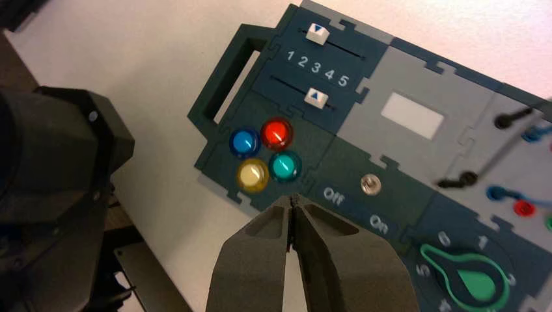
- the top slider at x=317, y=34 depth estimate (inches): 10.2
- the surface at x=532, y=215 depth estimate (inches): 8.6
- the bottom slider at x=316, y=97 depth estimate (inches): 10.0
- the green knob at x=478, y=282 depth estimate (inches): 8.1
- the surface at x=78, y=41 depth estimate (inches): 17.8
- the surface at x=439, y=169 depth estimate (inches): 9.4
